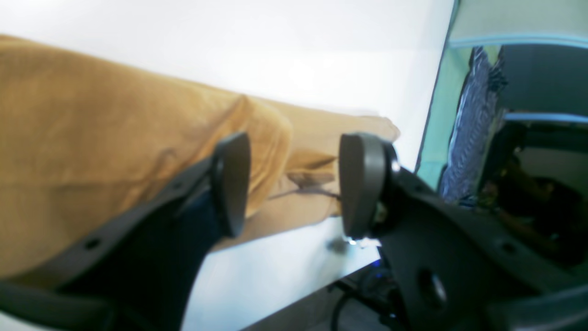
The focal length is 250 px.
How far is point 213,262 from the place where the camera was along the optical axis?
8.71 inches

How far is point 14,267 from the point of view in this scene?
12.2 cm

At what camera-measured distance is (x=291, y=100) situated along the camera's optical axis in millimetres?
252

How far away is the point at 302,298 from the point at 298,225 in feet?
0.359

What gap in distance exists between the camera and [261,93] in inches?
8.86

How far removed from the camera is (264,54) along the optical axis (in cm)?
22.0

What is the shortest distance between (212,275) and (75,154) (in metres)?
0.146

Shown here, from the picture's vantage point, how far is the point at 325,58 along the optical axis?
272 millimetres

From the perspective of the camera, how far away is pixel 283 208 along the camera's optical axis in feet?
0.837

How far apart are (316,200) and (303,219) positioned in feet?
0.088

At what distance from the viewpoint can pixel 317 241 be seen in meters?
0.317

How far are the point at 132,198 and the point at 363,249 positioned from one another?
340 mm

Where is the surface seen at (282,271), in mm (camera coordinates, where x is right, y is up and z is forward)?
(-18, -117, 283)

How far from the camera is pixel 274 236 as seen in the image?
0.265m

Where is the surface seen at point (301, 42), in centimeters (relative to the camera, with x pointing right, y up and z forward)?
(0.3, 12.3, 24.5)

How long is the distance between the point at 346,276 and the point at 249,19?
1.158 ft

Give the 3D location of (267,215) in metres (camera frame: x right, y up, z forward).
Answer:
(-0.031, -0.046, 0.244)
